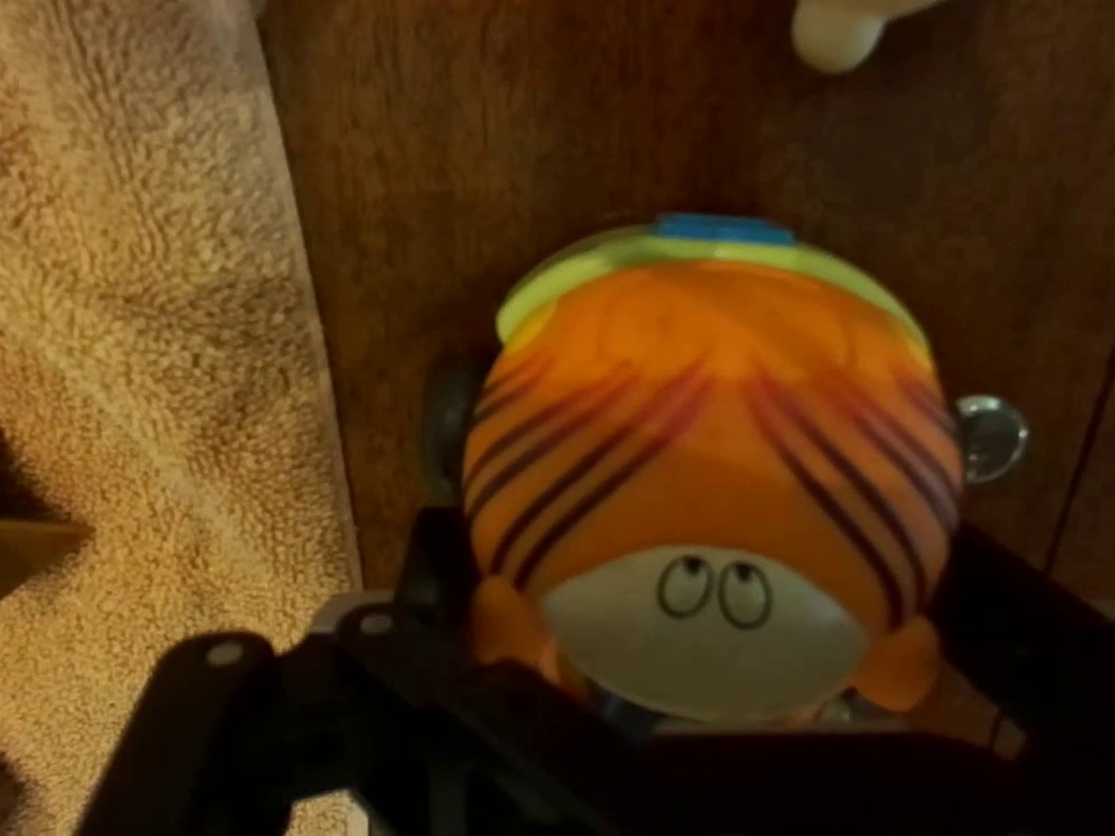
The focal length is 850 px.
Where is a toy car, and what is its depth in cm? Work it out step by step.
Location: (710, 440)
Edge pixels: (467, 438), (957, 507)
Size in the image = sqrt((957 - 467)**2 + (507 - 438)**2) = 495 px
Actual size ~ 7.3 cm
Distance from the camera = focal length * actual size / size in the image = 850 * 7.3 / 495 = 12.5 cm
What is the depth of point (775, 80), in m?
0.147
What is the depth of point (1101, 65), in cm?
14.2
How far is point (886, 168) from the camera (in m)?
0.152
